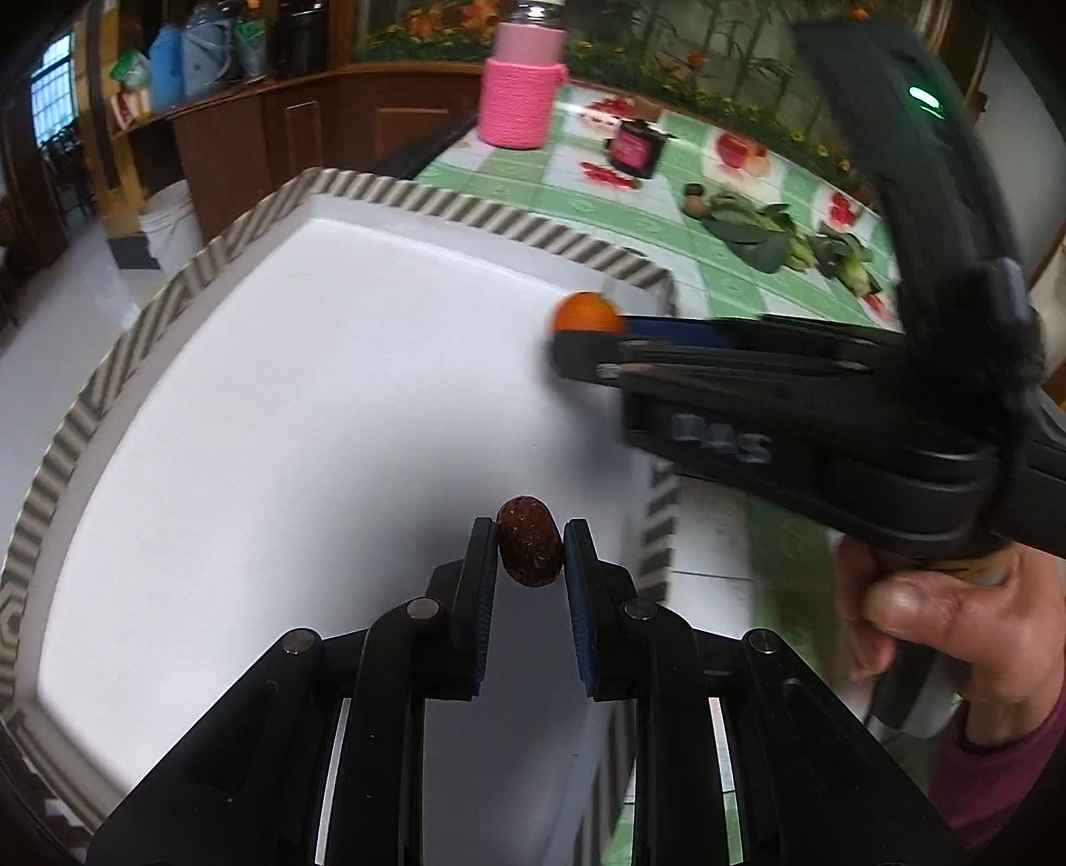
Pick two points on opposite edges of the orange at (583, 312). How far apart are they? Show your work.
True size ≈ 2.5 cm
Endpoints: (554, 312), (617, 312)
Size in the image = 617 - 554 = 63 px
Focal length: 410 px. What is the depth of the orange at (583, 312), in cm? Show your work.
Depth = focal length · true size / size in the image = 410 · 2.5 / 63 = 16.3 cm
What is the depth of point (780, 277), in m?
0.32
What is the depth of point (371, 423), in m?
0.15
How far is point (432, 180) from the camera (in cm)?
28.4
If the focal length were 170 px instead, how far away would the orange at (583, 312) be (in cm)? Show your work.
Depth = focal length · true size / size in the image = 170 · 2.5 / 63 = 6.7 cm
